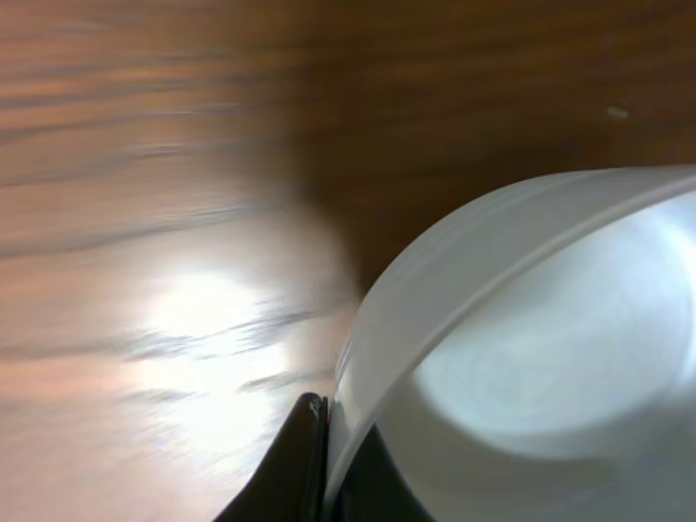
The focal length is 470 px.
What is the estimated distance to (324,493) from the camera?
6.5 cm

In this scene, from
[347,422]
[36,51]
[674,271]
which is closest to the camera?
[347,422]

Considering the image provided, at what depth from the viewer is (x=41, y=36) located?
100mm

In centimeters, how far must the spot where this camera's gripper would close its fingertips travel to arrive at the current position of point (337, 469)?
3.0

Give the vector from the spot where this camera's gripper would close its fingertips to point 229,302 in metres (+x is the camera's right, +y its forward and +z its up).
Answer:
(-0.027, 0.032, 0.023)

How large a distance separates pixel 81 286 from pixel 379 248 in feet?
0.264

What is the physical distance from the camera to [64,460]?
0.479 feet

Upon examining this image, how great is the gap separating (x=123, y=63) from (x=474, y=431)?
0.135m

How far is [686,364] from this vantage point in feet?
0.441

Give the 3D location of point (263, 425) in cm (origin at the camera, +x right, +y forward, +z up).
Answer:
(-2.6, 14.3, -5.0)

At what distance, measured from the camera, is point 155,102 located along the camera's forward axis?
0.106 m

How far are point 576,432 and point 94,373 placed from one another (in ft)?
0.469

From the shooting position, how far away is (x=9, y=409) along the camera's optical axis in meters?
0.138

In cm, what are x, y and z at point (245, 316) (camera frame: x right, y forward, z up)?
(-2.8, 12.8, -1.5)

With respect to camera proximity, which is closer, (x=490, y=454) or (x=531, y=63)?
(x=531, y=63)

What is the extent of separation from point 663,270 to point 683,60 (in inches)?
1.98

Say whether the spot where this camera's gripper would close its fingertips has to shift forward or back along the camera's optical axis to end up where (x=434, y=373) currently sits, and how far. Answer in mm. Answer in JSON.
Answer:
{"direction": "forward", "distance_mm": 38}

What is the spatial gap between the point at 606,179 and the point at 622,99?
0.018 metres

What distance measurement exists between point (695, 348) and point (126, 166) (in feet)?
0.516

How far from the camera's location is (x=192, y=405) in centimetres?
13.9

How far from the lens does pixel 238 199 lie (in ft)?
0.380

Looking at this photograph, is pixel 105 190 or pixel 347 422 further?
pixel 105 190

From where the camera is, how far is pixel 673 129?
0.113 meters

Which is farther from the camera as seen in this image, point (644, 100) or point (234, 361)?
point (234, 361)

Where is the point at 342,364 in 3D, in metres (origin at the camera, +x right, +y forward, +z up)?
(-0.002, 0.134, -0.029)

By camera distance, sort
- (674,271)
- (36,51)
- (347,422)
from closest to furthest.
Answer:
(347,422), (36,51), (674,271)

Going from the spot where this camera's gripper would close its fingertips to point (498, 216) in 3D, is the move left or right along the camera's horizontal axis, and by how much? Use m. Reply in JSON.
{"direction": "right", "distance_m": 0.042}
